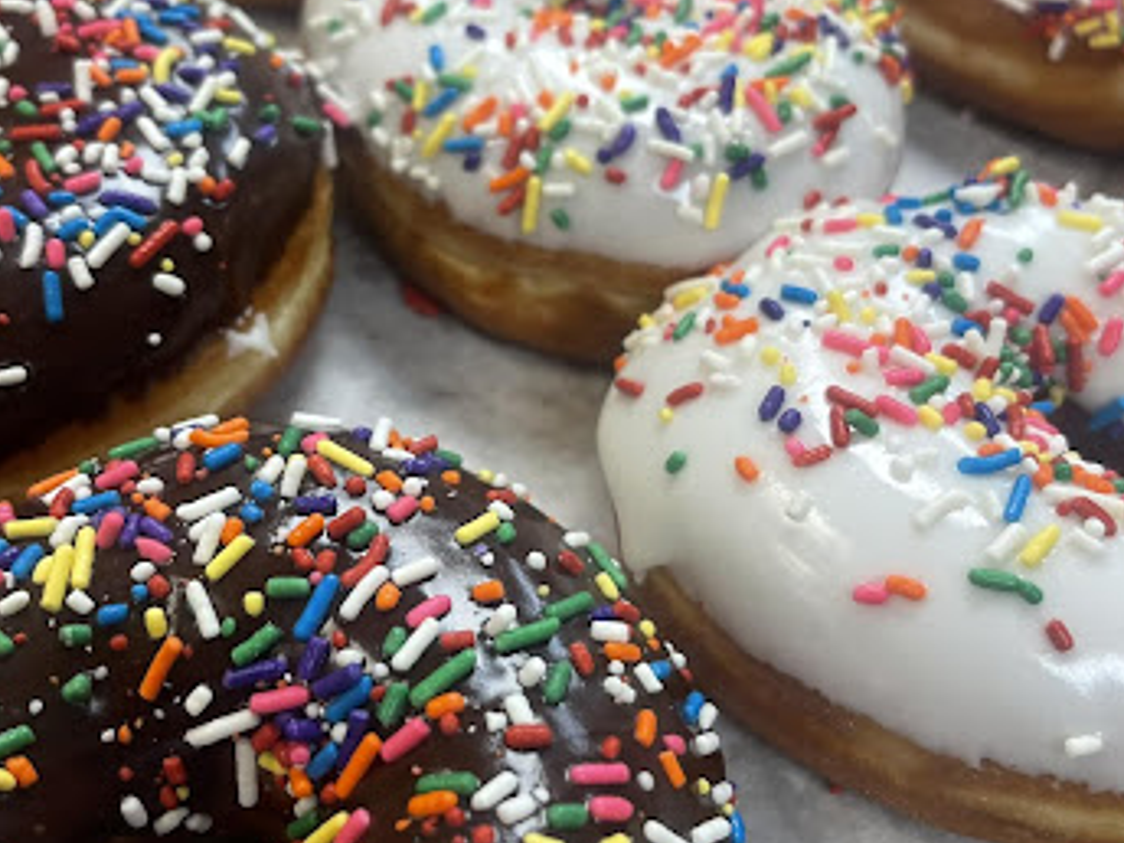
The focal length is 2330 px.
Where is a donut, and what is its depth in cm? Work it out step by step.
Position in the image: (593, 76)
Edges: (312, 50), (900, 96)
Size in pixels = √((900 − 312)² + (96 − 50)²) = 590 px
Actual size ≈ 8.2 cm
Depth = focal length × actual size ÷ size in pixels = 2330 × 8.2 ÷ 590 = 32.4 cm
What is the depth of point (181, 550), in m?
0.255
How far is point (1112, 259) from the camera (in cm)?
29.4
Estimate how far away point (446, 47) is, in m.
0.323
